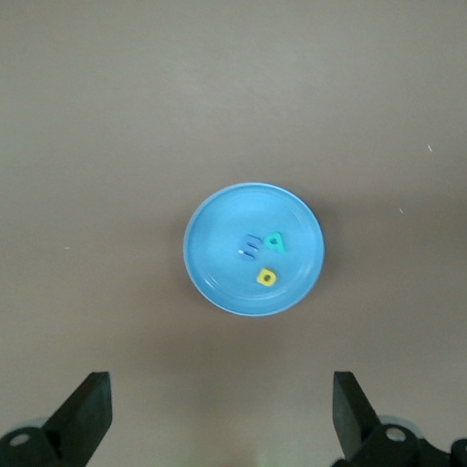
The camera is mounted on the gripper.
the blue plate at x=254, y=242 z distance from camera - 55 cm
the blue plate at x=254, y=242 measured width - 20 cm
